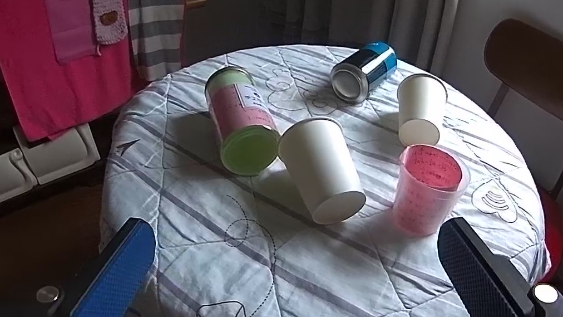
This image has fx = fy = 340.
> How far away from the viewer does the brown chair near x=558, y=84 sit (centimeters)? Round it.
68
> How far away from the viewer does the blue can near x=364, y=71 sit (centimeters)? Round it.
47
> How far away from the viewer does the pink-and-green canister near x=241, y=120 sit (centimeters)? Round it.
34
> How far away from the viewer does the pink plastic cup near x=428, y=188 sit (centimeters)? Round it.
27
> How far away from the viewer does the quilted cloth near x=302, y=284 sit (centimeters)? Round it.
26
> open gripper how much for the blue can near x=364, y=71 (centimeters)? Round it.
6
